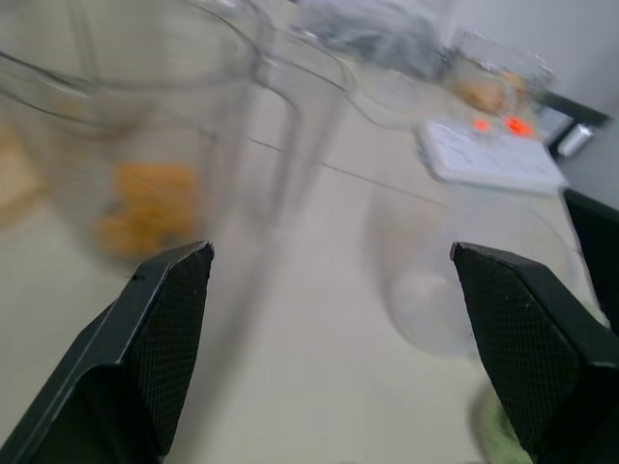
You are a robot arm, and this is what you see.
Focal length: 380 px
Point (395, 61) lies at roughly 0.539 m from the camera.
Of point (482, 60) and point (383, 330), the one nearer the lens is point (383, 330).
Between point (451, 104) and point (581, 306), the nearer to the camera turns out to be point (581, 306).
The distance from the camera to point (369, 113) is 0.499 m.
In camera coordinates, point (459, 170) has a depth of 0.447 m.
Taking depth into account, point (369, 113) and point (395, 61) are 0.105 m apart.
